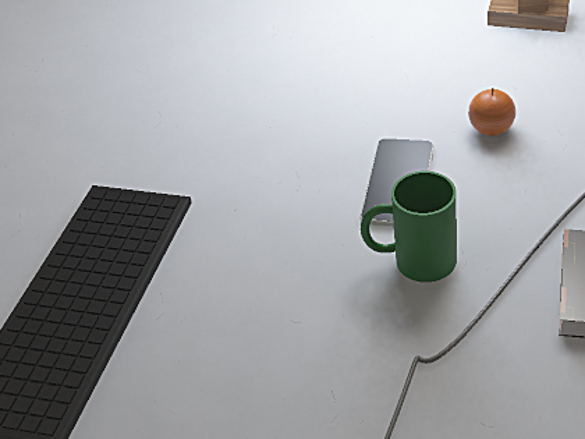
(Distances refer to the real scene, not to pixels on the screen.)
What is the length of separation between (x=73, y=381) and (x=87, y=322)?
77 mm

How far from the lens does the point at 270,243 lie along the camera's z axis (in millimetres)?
1181

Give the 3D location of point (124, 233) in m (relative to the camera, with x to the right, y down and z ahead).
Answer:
(-0.195, 0.016, 1.199)

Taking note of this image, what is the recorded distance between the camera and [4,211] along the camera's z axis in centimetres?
127.8

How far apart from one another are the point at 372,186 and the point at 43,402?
44.9 cm

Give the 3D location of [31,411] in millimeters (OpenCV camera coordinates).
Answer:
(-258, 191, 1030)

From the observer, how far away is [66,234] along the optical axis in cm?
120.9

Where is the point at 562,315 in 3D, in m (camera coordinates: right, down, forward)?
(0.278, 0.100, 1.016)

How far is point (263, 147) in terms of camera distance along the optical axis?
130.9cm

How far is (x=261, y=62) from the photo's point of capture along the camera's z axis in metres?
1.446

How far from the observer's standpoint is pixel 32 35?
156.2 cm

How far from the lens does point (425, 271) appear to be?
109.5 cm

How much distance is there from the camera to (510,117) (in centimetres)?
124.0

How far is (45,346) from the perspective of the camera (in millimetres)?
1089
